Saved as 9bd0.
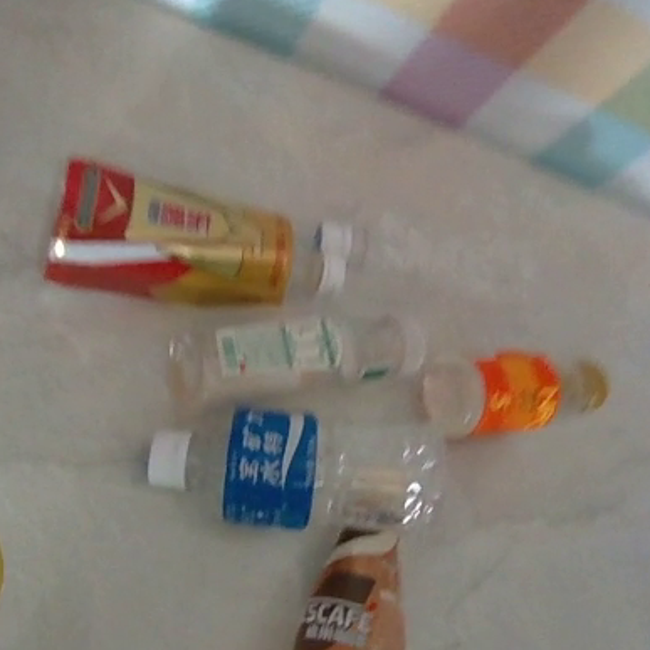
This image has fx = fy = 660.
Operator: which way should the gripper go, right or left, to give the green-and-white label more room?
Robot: right
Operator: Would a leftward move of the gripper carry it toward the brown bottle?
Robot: no
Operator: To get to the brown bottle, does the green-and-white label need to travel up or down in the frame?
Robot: down
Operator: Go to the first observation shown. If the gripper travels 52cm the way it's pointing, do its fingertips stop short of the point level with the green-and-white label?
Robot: no
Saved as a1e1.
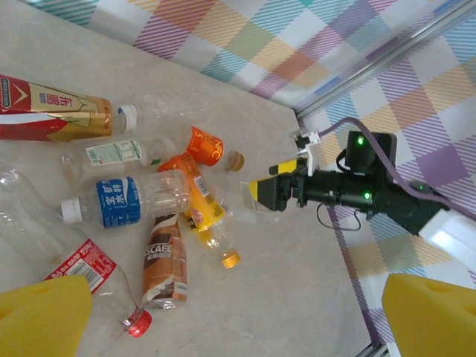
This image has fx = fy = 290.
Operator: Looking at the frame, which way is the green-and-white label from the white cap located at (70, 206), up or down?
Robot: up
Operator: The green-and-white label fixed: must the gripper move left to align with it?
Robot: yes
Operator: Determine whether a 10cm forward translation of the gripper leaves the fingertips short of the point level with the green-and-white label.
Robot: yes
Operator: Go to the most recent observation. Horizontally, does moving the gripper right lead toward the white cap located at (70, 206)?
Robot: no
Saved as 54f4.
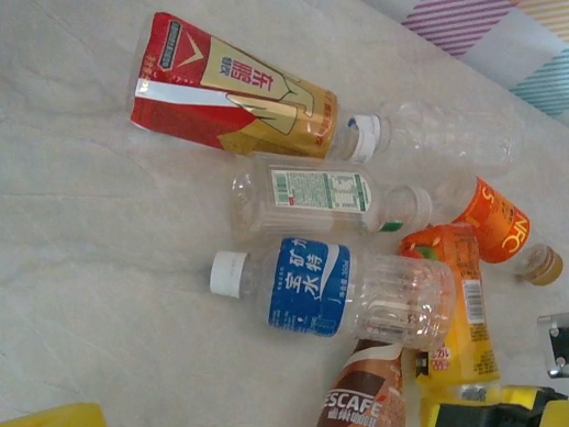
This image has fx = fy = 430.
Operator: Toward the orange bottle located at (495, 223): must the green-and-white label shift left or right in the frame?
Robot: right
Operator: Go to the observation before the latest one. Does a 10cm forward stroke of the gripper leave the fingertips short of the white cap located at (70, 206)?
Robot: yes
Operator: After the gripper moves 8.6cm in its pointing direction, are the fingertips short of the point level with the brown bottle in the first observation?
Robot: yes
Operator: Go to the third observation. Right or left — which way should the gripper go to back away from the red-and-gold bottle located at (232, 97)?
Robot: right
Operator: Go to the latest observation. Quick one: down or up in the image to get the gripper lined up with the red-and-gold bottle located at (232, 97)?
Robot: up
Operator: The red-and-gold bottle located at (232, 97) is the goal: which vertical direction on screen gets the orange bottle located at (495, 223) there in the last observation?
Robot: up
